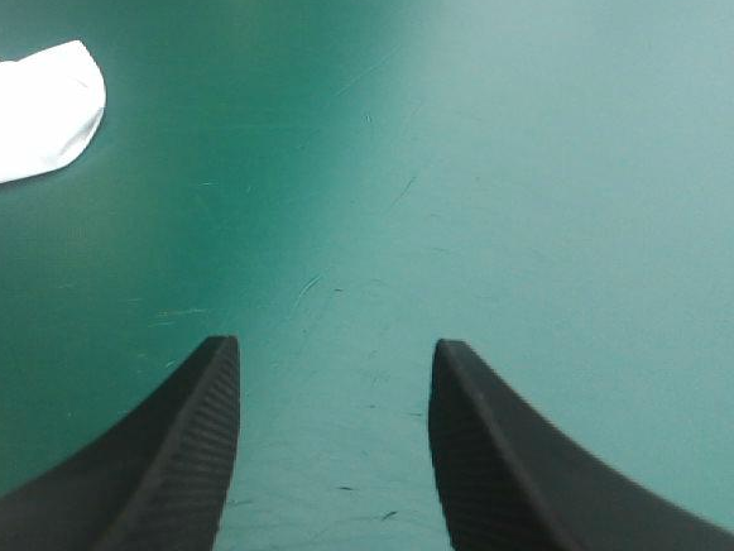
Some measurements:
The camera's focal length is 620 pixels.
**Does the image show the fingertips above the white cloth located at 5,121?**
no

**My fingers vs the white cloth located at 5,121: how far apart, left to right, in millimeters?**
177 to the left

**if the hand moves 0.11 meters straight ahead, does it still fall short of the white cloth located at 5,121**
yes

